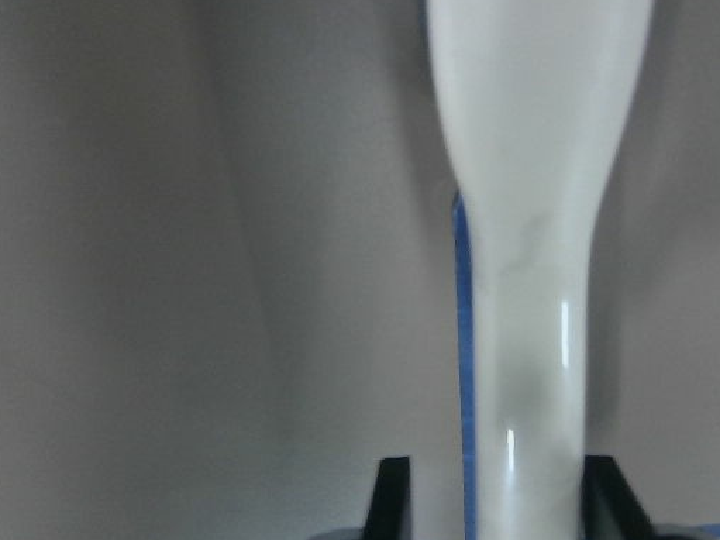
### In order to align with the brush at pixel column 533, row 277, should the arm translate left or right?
right

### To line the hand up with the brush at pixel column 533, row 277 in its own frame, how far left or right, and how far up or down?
0.010 m right and 0.053 m up

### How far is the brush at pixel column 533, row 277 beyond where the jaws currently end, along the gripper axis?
0.014 m

